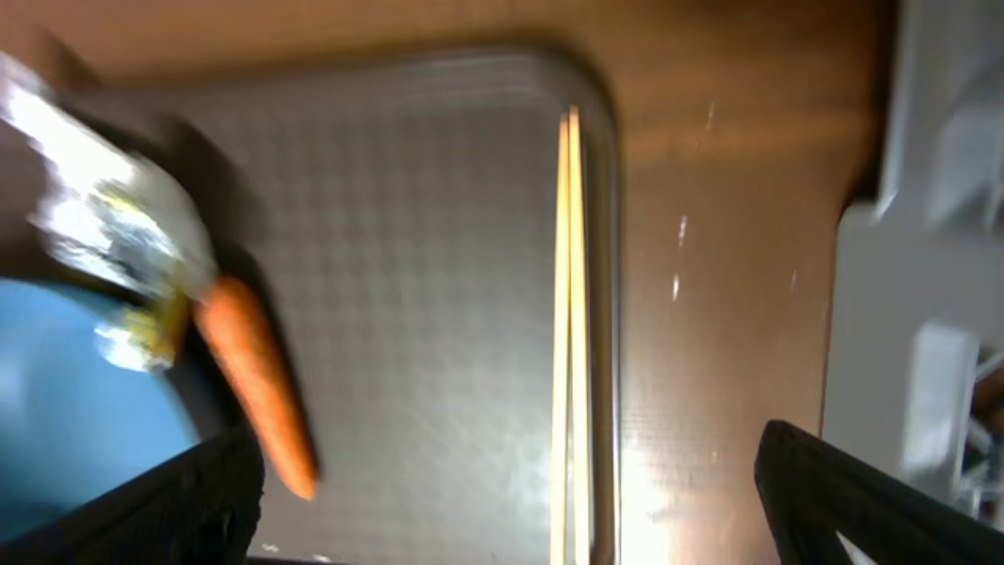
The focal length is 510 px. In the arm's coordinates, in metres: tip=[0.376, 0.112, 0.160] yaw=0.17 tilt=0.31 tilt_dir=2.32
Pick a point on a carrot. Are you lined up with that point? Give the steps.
Carrot: pixel (258, 385)
Where the gripper would land: (556, 295)
Gap right in the image ~ -0.155 m
Gap up in the image ~ -0.051 m
Image right, in the arm's axes = (cos(yaw), sin(yaw)) = (cos(0.17), sin(0.17)) = (0.986, 0.169)
Image up, in the arm's axes = (-sin(yaw), cos(yaw)) = (-0.169, 0.986)
Move = gap right * image right + gap up * image up = -0.155 * (0.986, 0.169) + (-0.051) * (-0.169, 0.986) = (-0.144, -0.076) m
Target = tip + move = (0.376, 0.112) + (-0.144, -0.076) = (0.232, 0.036) m
Distance to move = sqrt((-0.144)**2 + (-0.076)**2) = 0.163 m
Lined up (within 0.02 m)? 0.163 >= 0.02, so no
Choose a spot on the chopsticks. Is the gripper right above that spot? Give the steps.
Chopsticks: pixel (573, 314)
Where the gripper would land: (556, 295)
Gap right in the image ~ 0.009 m
Gap up in the image ~ -0.010 m
Image right, in the arm's axes = (cos(yaw), sin(yaw)) = (cos(0.17), sin(0.17)) = (0.986, 0.169)
Image up, in the arm's axes = (-sin(yaw), cos(yaw)) = (-0.169, 0.986)
Move = gap right * image right + gap up * image up = 0.009 * (0.986, 0.169) + (-0.010) * (-0.169, 0.986) = (0.011, -0.008) m
Target = tip + move = (0.376, 0.112) + (0.011, -0.008) = (0.387, 0.104) m
Distance to move = sqrt(0.011**2 + (-0.008)**2) = 0.014 m
Lined up (within 0.02 m)? 0.014 < 0.02, so yes
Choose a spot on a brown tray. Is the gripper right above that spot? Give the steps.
Brown tray: pixel (424, 236)
Where the gripper would land: (556, 295)
Gap right in the image ~ -0.067 m
Gap up in the image ~ 0.028 m
Image right, in the arm's axes = (cos(yaw), sin(yaw)) = (cos(0.17), sin(0.17)) = (0.986, 0.169)
Image up, in the arm's axes = (-sin(yaw), cos(yaw)) = (-0.169, 0.986)
Move = gap right * image right + gap up * image up = -0.067 * (0.986, 0.169) + 0.028 * (-0.169, 0.986) = (-0.071, 0.016) m
Target = tip + move = (0.376, 0.112) + (-0.071, 0.016) = (0.305, 0.128) m
Distance to move = sqrt((-0.071)**2 + 0.016**2) = 0.073 m
Lined up (within 0.02 m)? 0.073 >= 0.02, so no
